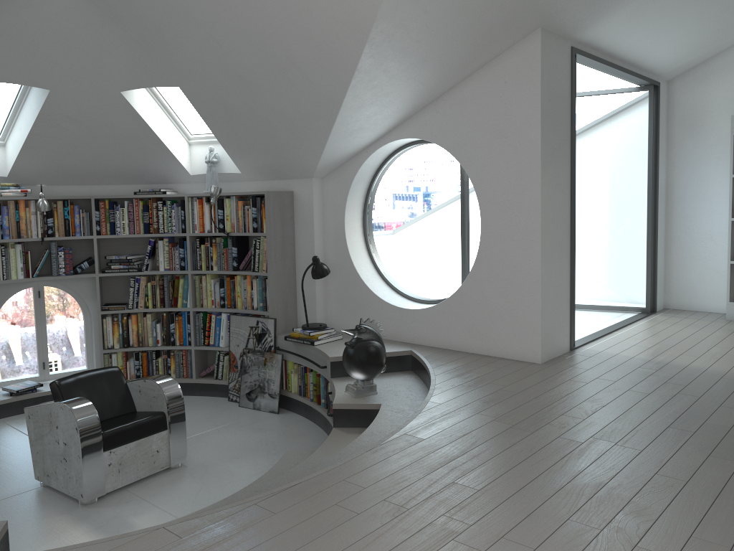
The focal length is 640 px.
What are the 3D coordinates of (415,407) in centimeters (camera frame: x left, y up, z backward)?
(-33, -103, -435)

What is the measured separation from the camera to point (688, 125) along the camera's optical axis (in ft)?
22.0

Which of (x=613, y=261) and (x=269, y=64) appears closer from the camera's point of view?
(x=269, y=64)

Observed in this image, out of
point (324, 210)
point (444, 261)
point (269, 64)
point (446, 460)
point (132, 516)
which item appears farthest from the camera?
point (444, 261)

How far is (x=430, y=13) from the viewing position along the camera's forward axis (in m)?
3.88

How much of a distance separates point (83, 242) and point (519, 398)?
4.76 metres

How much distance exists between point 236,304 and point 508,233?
2.89 meters

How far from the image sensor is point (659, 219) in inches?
267

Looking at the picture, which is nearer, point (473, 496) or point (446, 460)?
point (473, 496)

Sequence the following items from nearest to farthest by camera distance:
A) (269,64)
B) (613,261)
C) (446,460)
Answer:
(446,460) < (269,64) < (613,261)

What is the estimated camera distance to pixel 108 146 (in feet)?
19.9

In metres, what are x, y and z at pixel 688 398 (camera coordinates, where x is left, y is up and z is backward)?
(-1.95, -0.86, -3.86)

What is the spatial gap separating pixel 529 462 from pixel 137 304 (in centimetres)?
467

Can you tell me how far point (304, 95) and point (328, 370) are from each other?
217 centimetres

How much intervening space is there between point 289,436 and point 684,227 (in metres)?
4.70

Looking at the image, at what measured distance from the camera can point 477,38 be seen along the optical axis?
173 inches

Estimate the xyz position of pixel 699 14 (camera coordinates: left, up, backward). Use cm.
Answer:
(-279, 202, -532)

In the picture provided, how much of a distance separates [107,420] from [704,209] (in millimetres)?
6054

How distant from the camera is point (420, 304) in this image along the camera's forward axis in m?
5.71

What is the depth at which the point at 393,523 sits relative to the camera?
2433mm

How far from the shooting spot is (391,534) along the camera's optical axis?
7.71ft

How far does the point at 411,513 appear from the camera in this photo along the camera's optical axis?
251cm
